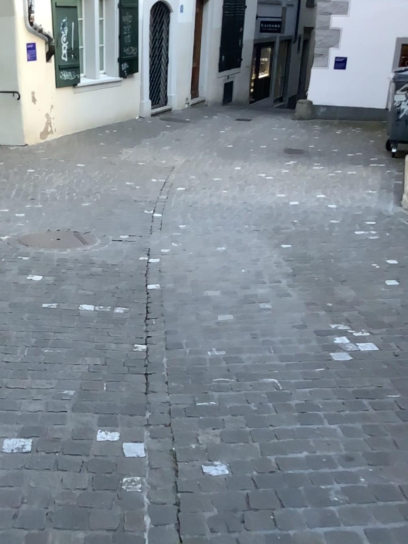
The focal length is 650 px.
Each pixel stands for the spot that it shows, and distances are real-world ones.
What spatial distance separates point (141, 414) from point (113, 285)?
189cm

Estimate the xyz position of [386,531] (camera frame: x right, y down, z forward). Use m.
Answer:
(0.56, 0.79, 2.02)

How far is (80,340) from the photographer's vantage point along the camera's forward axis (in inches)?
137

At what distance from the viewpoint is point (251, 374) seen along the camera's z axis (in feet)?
10.4

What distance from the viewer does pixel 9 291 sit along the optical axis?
13.8ft

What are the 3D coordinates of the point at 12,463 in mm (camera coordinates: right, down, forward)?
(-677, 680, 2268)

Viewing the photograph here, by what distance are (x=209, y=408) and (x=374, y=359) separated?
1009mm

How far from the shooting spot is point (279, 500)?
85.0 inches

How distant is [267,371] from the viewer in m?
3.20

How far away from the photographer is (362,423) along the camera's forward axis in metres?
2.68

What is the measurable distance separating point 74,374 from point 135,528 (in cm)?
118

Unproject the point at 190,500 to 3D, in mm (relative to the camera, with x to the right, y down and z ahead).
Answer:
(-44, 757, 2148)

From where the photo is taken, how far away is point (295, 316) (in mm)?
3975

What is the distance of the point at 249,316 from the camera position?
3.98 metres

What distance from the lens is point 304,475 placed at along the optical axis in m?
2.30
